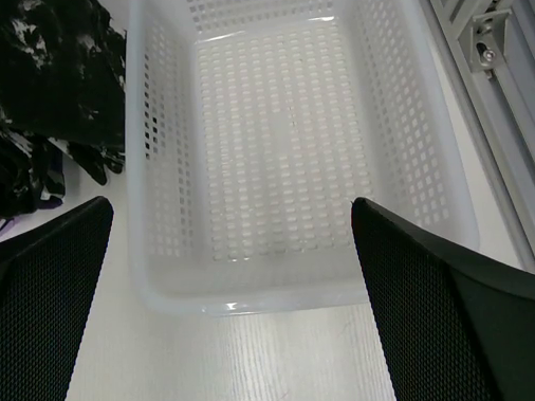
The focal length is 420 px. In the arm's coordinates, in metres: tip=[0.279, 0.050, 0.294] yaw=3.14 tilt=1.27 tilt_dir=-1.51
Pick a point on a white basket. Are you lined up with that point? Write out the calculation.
White basket: at (286, 101)
Spot straight below the gripper: (290, 276)
Error right in the image ≈ 0.005 m
Error up in the image ≈ 0.192 m
Image right, in the arm's axes = (cos(yaw), sin(yaw)) = (cos(3.14), sin(3.14)) = (-1.000, 0.002)
Image up, in the arm's axes = (-sin(yaw), cos(yaw)) = (-0.002, -1.000)
Move = error right * image right + error up * image up = 0.005 * (-1.000, 0.002) + 0.192 * (-0.002, -1.000) = (-0.005, -0.192) m
Target = tip + move = (0.279, 0.050) + (-0.005, -0.192) = (0.274, -0.142) m
Distance to move = sqrt((-0.005)^2 + (-0.192)^2) = 0.192 m
Lined up (within 0.02 m)? 0.192 >= 0.02, so no
